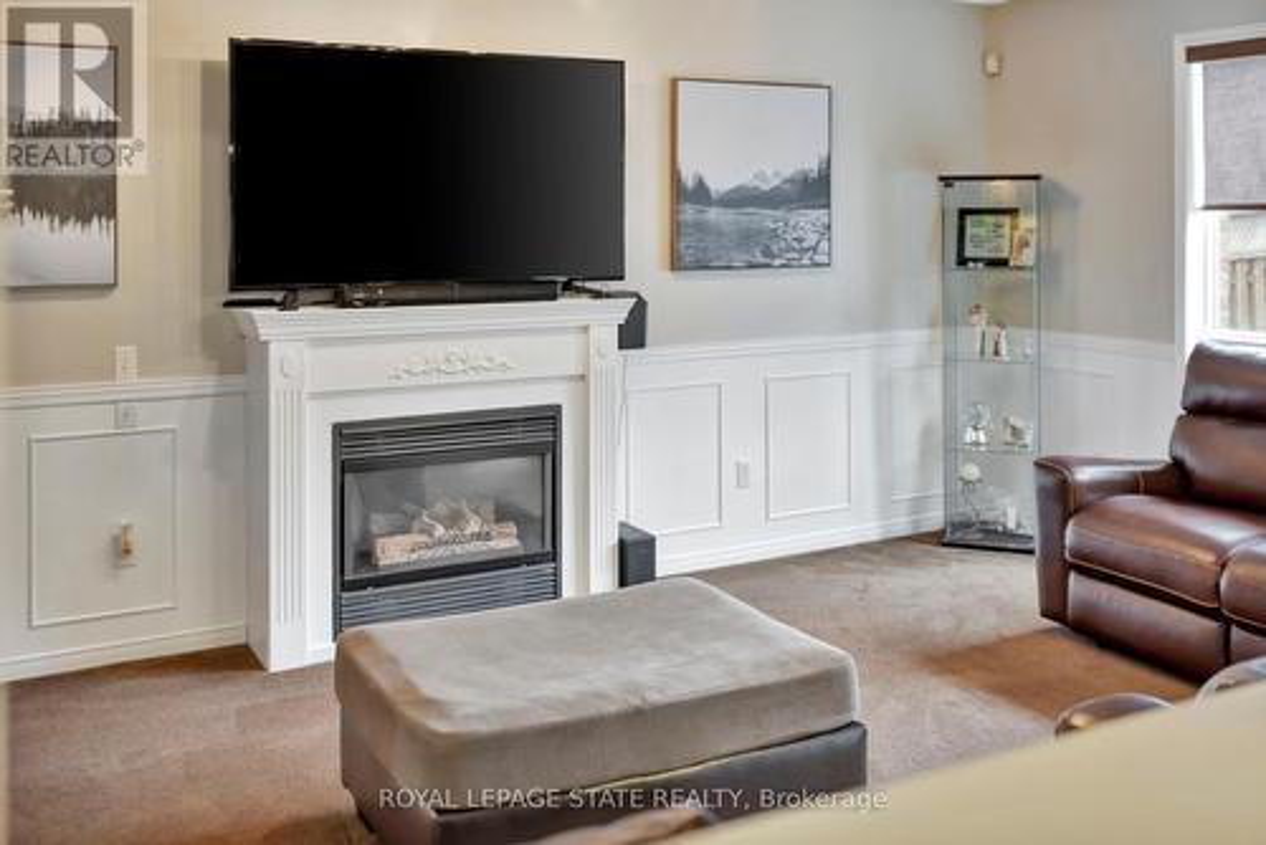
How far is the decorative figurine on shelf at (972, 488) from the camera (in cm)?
560.9
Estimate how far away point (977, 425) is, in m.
5.637
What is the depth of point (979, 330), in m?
5.613
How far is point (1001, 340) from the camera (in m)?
5.562
